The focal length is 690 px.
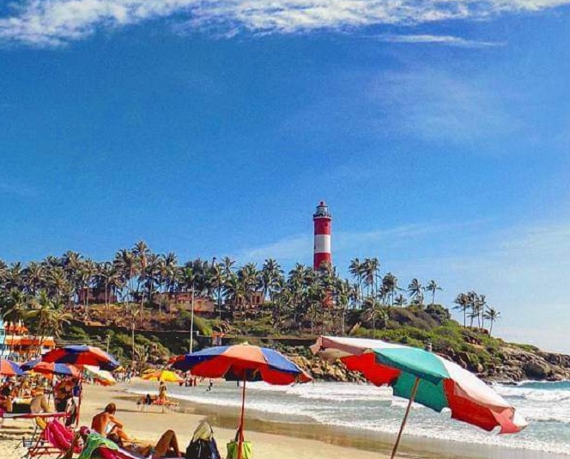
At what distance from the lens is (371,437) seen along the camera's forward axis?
23452mm

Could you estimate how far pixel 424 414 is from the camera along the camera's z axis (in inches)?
1253

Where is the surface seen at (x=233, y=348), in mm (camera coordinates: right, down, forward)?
(-665, 1580, 9090)

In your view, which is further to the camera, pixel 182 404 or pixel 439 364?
pixel 182 404

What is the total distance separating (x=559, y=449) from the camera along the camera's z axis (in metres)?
20.7

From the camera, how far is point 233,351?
900 centimetres

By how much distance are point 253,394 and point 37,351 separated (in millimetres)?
22566

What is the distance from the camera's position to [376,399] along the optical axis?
180ft

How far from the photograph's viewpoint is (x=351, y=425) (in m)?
28.4

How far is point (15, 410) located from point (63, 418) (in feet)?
4.06

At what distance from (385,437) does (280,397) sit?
3112 cm

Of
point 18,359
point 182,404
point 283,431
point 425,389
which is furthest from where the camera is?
point 18,359

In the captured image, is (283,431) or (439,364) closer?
(439,364)

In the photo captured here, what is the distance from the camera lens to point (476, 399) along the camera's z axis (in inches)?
224

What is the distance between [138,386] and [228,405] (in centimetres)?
2982

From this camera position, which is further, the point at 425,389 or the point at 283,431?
the point at 283,431

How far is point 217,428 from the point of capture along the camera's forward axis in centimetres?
2483

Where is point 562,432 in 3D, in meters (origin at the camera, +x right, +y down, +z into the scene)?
(10.82, 7.93, 26.04)

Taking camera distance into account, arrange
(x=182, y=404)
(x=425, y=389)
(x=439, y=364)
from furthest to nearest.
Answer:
(x=182, y=404)
(x=425, y=389)
(x=439, y=364)

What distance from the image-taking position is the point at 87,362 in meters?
15.7

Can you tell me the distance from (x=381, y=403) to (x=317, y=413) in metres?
13.6

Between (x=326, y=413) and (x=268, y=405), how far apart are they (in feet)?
22.4

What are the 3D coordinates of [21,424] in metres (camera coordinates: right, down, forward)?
(-7.56, 5.64, 20.13)
